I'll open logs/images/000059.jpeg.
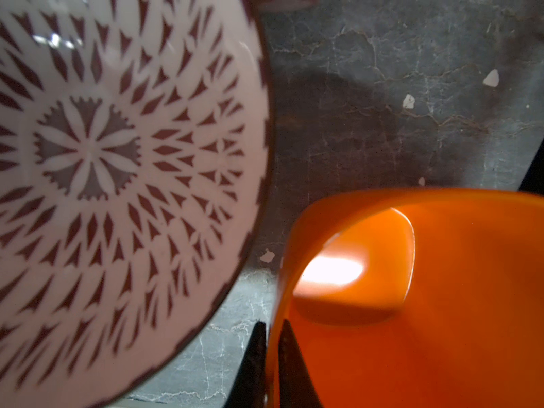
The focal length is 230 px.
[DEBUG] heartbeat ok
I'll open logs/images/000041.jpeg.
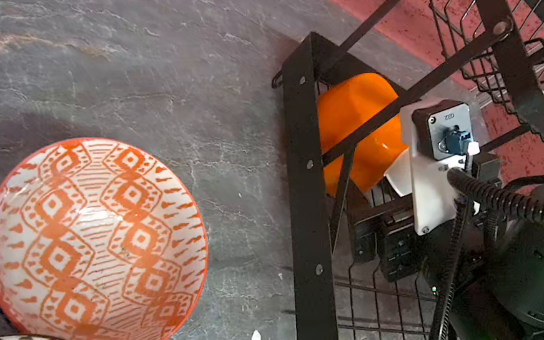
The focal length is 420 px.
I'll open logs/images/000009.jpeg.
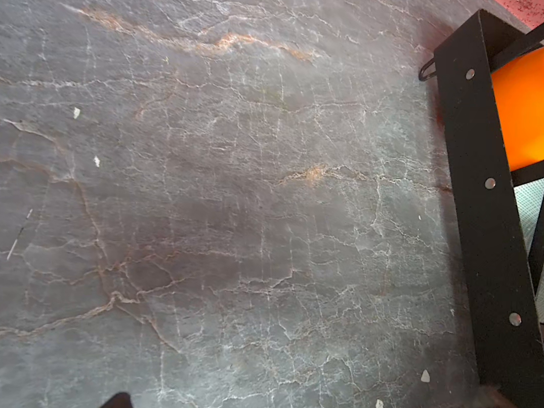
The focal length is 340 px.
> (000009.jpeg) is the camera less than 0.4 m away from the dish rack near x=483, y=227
Yes.
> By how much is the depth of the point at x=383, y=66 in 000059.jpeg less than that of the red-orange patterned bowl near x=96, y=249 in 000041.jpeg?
0.157 m.
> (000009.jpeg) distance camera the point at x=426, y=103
0.339 m.
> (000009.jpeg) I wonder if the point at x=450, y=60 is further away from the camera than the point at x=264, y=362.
Yes.
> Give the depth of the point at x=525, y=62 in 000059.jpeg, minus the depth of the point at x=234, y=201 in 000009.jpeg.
-0.103 m.
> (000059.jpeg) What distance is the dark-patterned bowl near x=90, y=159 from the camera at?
0.081 m.
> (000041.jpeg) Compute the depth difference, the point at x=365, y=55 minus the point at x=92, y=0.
0.263 m.
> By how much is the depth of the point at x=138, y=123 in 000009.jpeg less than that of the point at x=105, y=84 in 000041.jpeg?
0.150 m.
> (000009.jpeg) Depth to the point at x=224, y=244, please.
0.219 m.
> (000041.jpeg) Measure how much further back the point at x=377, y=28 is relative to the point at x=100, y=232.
0.464 m.
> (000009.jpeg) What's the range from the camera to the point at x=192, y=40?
0.252 m.
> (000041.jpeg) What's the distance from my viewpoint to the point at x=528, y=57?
0.241 m.
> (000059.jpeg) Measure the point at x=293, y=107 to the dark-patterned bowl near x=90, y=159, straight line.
0.095 m.
